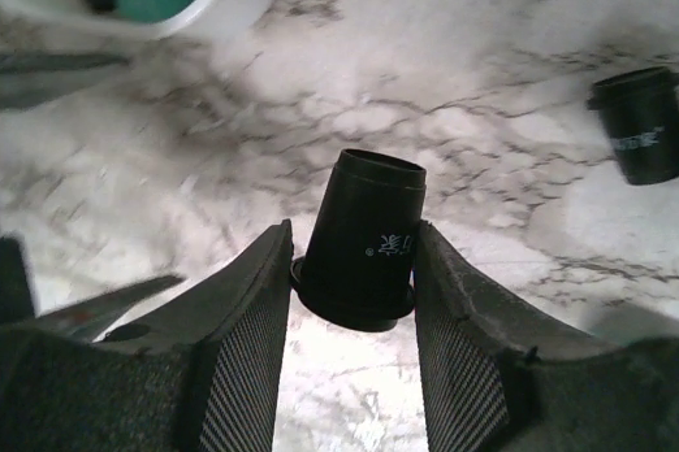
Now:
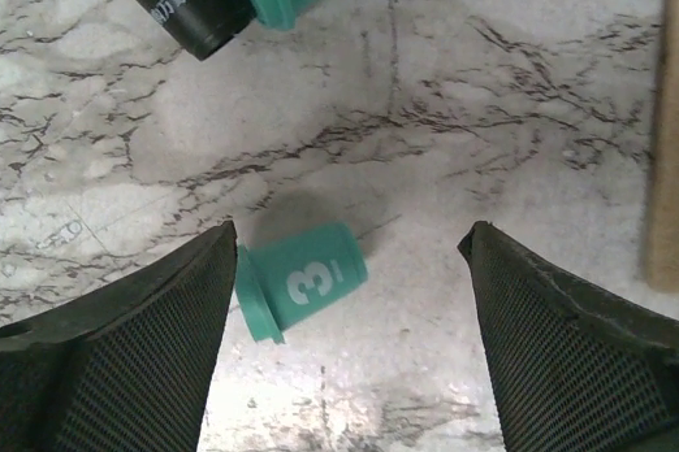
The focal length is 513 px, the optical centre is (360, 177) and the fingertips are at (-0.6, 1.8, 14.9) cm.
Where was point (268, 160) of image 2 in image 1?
[638, 273]
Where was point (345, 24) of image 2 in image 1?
out of view
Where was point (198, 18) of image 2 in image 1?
[653, 160]
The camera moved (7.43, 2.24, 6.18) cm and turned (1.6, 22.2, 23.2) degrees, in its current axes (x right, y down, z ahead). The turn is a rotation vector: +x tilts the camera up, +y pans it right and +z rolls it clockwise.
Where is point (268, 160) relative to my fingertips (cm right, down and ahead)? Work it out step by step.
Same point in image 1: (638, 273)
Lens distortion: small
Without the rotation = (638, 273) rotated by (-1.6, -22.2, -23.2) degrees = (437, 208)
Shift in x = 437 − 268 = 169 px
Pixels from centre = 437 − 360 = 77 px
Depth = (focal length × move right − pixels from centre × move ahead) ÷ shift = (513 × 7.43 − 77 × 6.18) ÷ 169 = (3811.59 − 475.86) ÷ 169 = 3335.73 ÷ 169 = 19.7 cm
Right of the camera = (x − centre x) × depth ÷ focal length = (268 − 360) × 19.7 ÷ 513 = -3.5 cm
Down from the camera = (y − centre y) × depth ÷ focal length = (160 − 177) × 19.7 ÷ 513 = -0.7 cm
Offset = (right, down, depth) − fingertips = (-3.5, -0.7, 19.7) − (-0.6, 1.8, 14.9) = (-2.9, -2.5, 4.8) cm
If I closed now, would that point be between the fingertips? no
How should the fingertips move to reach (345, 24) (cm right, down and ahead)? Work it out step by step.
Same point in image 1: out of view, so can't triangulate
Depth by eye ≈ 19.3 cm
Right of the camera = (x − centre x) × depth ÷ focal length = (345 − 360) × 19.3 ÷ 513 = -0.6 cm
Down from the camera = (y − centre y) × depth ÷ focal length = (24 − 177) × 19.3 ÷ 513 = -5.8 cm
Offset = (right, down, depth) − fingertips = (-0.6, -5.8, 19.3) − (-0.6, 1.8, 14.9) = (0.0, -7.6, 4.4) cm
If I closed now, would that point be between the fingertips? no
